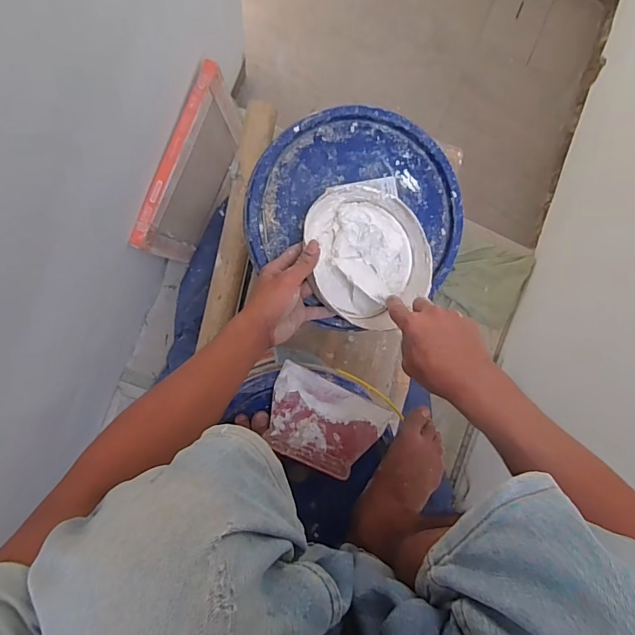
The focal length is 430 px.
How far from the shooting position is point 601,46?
188.7 centimetres

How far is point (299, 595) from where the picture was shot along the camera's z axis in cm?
23.6

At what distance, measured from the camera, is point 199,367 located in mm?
451

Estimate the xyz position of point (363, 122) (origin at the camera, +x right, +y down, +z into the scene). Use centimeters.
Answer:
(6.3, -26.8, 58.4)

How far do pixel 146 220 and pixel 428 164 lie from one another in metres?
0.93

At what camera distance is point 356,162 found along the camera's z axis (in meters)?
0.58

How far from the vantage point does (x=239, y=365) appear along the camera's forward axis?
0.48 meters

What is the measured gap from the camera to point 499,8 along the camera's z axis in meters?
1.88

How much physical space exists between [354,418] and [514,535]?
33.4 cm

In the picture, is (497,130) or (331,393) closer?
(331,393)

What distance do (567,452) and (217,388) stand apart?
0.34m

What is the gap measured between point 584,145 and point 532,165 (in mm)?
211

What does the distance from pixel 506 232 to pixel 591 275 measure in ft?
1.88

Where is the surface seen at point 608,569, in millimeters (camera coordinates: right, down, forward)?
(156, 136, 229)

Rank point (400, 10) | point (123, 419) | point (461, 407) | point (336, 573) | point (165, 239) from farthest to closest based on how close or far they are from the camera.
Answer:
1. point (400, 10)
2. point (165, 239)
3. point (461, 407)
4. point (123, 419)
5. point (336, 573)

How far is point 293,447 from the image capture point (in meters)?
0.59

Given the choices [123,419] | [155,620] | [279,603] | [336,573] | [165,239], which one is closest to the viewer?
[155,620]

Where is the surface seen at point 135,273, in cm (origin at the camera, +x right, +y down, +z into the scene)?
(-69.0, -16.5, 160.8)

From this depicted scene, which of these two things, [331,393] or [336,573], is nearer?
[336,573]

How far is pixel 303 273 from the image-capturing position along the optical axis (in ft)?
1.69

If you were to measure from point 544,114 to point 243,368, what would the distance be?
2.11m

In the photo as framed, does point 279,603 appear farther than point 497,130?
No

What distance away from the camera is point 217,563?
0.20 m
